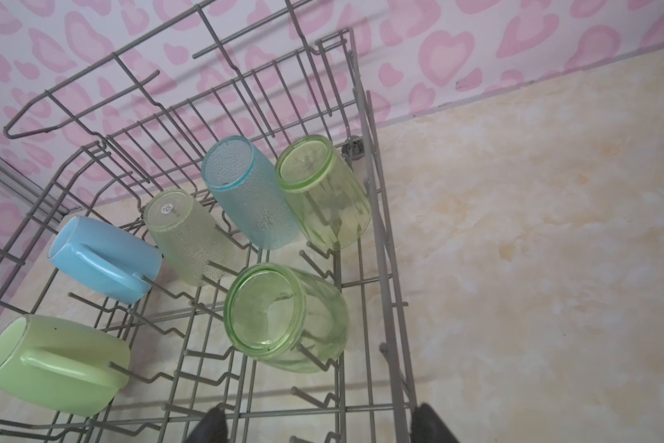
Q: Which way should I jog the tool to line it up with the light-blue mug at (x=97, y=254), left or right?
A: left
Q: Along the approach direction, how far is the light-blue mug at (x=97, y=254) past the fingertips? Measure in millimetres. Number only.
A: 276
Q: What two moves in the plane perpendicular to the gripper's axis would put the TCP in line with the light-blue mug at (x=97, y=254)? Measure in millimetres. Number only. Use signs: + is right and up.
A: -257, -95
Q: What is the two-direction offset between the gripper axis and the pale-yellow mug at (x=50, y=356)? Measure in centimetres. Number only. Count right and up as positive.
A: -24.6, -13.5
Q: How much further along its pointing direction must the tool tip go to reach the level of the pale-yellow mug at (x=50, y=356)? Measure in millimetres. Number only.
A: 162
